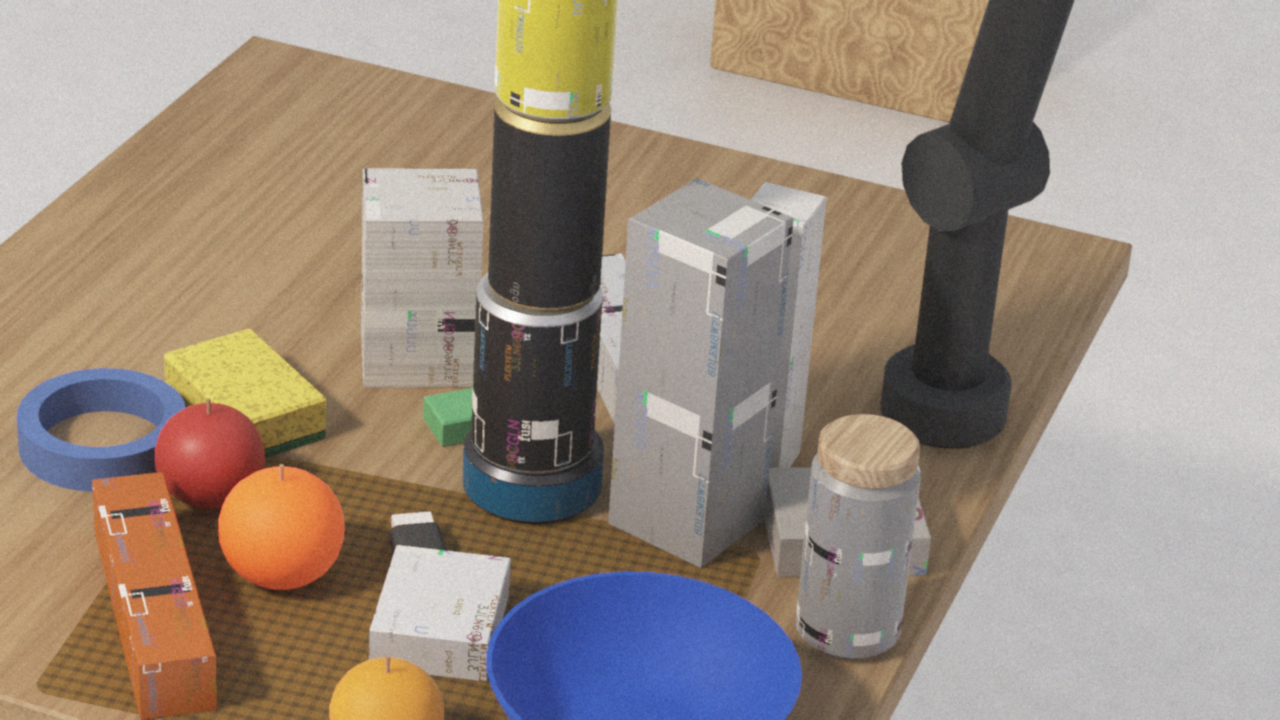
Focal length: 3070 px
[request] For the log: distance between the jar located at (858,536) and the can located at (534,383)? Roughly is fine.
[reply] 0.2 m
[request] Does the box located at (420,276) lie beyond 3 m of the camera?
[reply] no
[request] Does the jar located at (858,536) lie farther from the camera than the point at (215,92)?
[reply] no
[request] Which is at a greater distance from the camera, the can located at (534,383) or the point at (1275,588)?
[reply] the point at (1275,588)
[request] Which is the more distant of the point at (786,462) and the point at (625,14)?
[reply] the point at (625,14)
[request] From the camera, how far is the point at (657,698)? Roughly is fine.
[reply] 1.7 m
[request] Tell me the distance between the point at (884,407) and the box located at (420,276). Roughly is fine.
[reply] 0.3 m
